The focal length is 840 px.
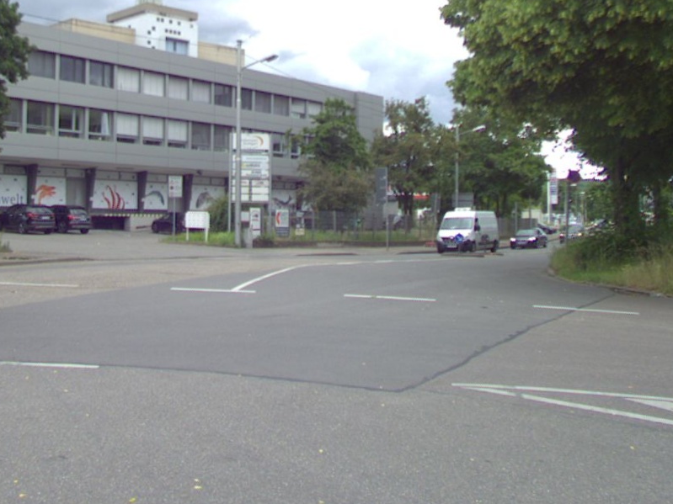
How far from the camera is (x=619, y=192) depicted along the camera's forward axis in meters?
27.7

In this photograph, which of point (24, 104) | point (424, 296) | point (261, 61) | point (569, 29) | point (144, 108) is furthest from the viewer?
point (144, 108)

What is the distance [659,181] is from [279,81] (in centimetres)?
4530

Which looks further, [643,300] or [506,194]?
[506,194]

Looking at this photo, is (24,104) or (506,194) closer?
(24,104)

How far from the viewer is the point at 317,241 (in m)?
44.6

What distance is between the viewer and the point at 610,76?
804 inches

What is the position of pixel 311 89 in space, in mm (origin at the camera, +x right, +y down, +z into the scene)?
(-2272, -13725, 72876)

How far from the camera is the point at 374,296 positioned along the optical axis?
1492 centimetres

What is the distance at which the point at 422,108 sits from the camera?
5982 centimetres

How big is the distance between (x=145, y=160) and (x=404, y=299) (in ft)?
147

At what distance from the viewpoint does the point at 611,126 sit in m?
24.8

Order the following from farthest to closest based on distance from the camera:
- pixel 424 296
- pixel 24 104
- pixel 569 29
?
1. pixel 24 104
2. pixel 569 29
3. pixel 424 296

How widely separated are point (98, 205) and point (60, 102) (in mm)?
8996

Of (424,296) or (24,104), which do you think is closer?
(424,296)

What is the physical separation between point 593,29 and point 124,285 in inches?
436

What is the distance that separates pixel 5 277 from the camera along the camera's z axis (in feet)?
54.8

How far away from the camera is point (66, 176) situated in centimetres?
5444

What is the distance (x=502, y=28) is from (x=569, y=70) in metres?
1.47

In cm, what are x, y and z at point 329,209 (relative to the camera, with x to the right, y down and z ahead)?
(-54, -241, 4976)

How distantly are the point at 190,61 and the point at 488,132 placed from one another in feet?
97.7

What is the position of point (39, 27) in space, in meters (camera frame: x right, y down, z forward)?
(-18.18, -13.35, 48.60)

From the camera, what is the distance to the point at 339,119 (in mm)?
51862
